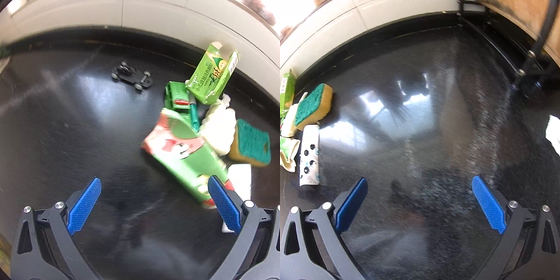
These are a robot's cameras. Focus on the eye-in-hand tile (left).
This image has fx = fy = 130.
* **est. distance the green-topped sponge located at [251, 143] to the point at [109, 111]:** 0.242 m
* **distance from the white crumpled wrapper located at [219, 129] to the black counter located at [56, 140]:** 0.245 m
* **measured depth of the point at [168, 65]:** 0.228 m
